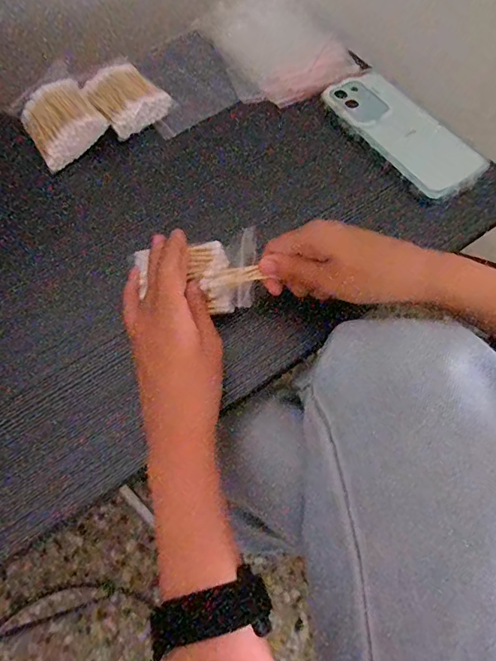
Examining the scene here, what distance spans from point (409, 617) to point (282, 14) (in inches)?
21.24

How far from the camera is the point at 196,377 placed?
0.961 feet

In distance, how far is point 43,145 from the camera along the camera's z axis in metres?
0.413

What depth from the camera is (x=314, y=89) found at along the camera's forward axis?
0.451 meters

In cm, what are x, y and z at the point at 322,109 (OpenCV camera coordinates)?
(7.2, -21.6, 43.8)

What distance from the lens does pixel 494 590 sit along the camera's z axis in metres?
0.232

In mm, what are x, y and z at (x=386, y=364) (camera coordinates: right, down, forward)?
(82, 20, 269)

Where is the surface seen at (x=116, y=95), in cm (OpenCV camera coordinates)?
(-12.5, -22.3, 43.0)

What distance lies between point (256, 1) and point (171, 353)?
409 millimetres

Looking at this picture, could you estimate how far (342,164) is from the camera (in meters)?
0.436

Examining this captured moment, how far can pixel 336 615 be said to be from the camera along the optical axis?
272mm

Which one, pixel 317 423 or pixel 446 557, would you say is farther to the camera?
pixel 317 423

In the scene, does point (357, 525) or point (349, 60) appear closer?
point (357, 525)

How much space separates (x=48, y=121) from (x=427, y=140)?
0.346 metres

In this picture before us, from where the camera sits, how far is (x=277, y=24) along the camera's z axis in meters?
0.467

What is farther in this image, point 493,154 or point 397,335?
point 493,154

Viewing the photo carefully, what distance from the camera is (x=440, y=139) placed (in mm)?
415

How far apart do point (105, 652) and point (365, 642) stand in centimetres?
59.6

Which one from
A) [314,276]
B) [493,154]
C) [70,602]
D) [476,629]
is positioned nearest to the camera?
[476,629]

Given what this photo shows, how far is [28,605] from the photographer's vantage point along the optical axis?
0.699 meters

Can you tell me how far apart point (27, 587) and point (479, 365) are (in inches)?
29.26

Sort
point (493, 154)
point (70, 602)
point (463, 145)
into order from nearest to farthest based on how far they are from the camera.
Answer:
point (463, 145) < point (493, 154) < point (70, 602)

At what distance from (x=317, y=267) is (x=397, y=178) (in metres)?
0.163
